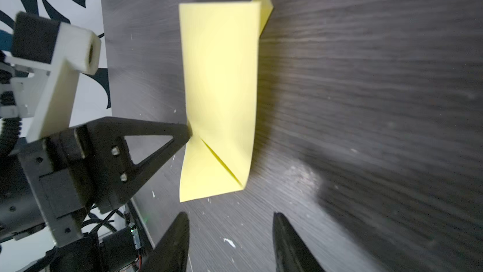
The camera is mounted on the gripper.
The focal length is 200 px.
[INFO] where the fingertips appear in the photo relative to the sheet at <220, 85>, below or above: below
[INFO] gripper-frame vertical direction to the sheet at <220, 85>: up
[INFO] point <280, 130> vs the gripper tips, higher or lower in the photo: higher
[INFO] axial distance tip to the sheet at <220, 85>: 6.9 cm
